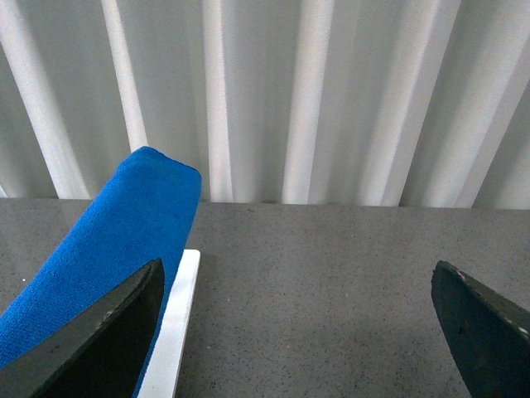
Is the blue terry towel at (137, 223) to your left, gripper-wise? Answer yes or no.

Yes

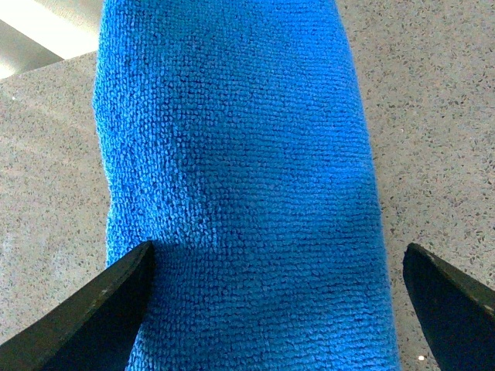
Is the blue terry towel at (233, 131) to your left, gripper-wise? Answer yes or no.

Yes

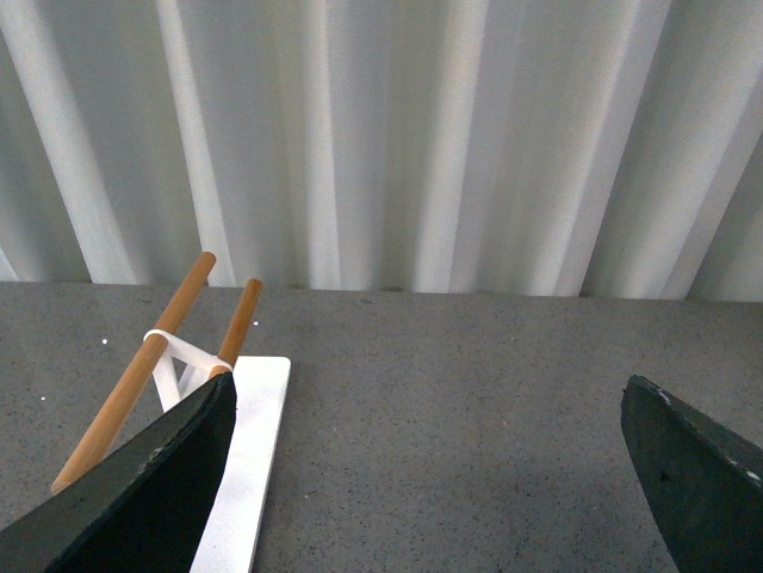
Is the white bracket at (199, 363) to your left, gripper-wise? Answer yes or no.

Yes

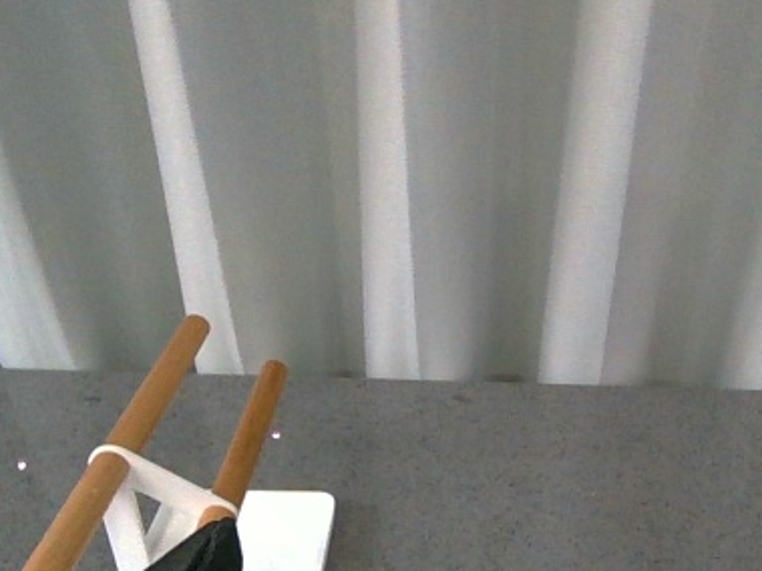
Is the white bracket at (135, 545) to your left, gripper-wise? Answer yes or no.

Yes

